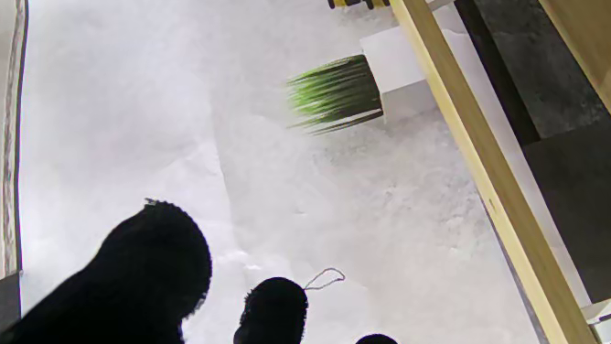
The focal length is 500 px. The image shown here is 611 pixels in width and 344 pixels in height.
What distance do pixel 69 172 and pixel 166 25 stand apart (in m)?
0.244

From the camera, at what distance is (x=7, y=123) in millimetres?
699

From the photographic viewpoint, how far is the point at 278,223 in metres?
0.571

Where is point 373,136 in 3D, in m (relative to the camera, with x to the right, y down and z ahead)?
(0.079, -0.040, 0.585)

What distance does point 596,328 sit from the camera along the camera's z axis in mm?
276

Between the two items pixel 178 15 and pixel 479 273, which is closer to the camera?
pixel 479 273

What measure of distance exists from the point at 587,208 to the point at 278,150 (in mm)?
338

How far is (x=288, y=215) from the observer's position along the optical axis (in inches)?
22.53

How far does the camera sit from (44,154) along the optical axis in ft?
2.188

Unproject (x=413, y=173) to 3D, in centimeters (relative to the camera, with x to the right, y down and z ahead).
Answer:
(12.0, 0.2, 55.8)

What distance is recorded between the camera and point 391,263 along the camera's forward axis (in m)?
0.529

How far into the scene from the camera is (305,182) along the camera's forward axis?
582 millimetres

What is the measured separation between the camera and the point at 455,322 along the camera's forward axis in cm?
49.3

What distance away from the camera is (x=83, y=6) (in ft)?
2.484

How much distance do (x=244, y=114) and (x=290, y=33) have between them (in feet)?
0.414

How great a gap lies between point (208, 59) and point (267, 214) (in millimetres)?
237

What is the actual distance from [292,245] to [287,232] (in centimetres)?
1.6

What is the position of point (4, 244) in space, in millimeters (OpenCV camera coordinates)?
(-383, 93, 624)

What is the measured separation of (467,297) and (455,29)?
0.321m

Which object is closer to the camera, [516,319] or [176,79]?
[516,319]
